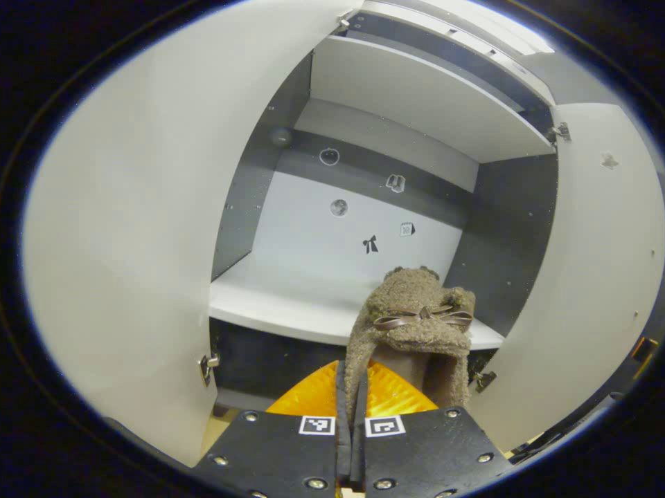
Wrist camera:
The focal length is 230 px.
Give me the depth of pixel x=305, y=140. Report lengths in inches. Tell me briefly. From where the picture was taken, pixel x=305, y=140 is about 18.6 in away.
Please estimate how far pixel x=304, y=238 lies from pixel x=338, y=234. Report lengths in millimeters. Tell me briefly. Straight-line distance, pixel x=304, y=238 to pixel x=338, y=234: 82 mm.
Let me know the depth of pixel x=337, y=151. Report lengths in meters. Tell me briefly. The depth of pixel x=337, y=151 is 0.486 m.
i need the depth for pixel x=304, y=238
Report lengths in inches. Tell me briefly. The z-distance from the camera to pixel x=304, y=238 is 20.5 in.
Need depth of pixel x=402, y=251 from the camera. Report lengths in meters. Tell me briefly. From the lens, pixel x=402, y=251 is about 0.550 m away.
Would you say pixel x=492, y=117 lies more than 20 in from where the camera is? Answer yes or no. no
